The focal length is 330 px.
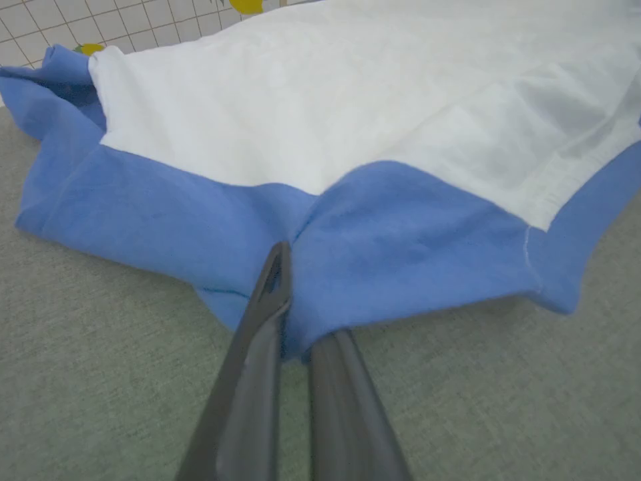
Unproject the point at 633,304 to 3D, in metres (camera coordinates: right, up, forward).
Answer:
(0.148, -0.030, 0.168)

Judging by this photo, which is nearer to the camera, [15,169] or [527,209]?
[527,209]

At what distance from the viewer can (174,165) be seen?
0.17 m

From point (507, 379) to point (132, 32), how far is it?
835mm

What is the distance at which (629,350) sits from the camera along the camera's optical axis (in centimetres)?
15.7

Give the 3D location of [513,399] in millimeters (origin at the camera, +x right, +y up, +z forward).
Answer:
(78, -65, 143)

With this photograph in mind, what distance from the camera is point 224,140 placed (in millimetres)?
190

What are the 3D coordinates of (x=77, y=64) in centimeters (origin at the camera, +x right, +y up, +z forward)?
(-17.8, 13.0, 21.3)

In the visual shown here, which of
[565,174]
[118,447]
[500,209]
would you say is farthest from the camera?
[565,174]

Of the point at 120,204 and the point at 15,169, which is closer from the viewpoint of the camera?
the point at 120,204

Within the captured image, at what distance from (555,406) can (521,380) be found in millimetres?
16

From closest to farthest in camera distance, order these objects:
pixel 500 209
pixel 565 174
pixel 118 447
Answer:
pixel 118 447 → pixel 500 209 → pixel 565 174

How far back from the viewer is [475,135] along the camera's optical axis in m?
0.16

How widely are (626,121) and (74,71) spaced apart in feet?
1.17

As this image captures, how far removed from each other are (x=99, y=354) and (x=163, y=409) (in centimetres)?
4.0

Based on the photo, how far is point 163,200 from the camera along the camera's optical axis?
15.6 centimetres

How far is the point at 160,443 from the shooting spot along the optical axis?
0.12m

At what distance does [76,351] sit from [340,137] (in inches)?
6.86

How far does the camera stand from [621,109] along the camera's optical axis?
191 mm

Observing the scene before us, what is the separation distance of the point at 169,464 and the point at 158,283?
77mm

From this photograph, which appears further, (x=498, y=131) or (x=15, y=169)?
(x=15, y=169)

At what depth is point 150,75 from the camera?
0.22 metres

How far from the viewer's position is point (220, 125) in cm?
19.7
